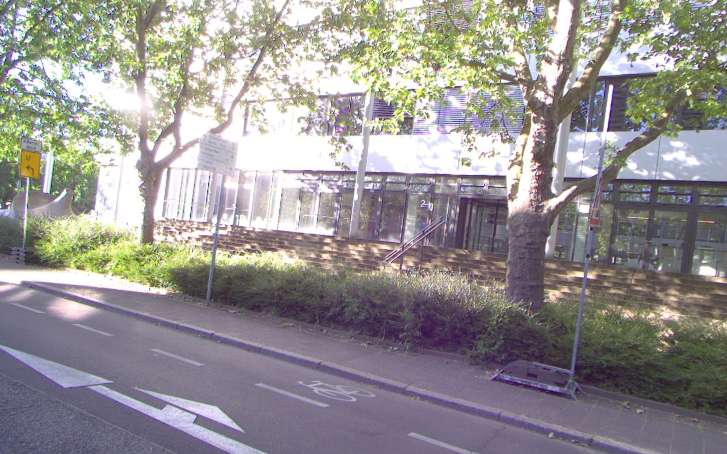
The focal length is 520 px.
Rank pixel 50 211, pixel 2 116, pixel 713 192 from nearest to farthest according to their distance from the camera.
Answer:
pixel 50 211, pixel 2 116, pixel 713 192

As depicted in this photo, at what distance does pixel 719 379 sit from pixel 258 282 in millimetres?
8388

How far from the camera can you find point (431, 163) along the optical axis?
23.3 m

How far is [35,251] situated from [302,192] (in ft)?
45.5

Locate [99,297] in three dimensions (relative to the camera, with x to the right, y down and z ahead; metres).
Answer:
(-5.52, 1.43, 10.88)

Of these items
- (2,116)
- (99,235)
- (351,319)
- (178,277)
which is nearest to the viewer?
(351,319)

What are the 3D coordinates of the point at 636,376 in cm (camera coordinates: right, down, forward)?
(377, 199, 710)

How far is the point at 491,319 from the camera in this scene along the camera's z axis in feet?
26.9

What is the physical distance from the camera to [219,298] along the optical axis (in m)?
11.5

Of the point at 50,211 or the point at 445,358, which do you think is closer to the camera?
the point at 445,358

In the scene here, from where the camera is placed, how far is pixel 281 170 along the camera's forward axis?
28.1m

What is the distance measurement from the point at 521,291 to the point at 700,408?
289cm

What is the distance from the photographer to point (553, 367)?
7.62 m

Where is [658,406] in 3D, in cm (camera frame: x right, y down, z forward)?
(393, 230, 681)

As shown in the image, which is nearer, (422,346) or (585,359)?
(585,359)

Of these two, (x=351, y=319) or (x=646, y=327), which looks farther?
(x=351, y=319)

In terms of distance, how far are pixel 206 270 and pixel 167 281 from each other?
103cm

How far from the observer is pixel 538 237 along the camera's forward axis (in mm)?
8549

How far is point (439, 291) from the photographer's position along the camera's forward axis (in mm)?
8898

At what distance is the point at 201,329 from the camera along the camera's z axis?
8763mm

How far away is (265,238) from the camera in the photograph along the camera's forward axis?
856 inches

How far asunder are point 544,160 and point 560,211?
853mm

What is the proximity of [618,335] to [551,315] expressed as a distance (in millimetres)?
1064
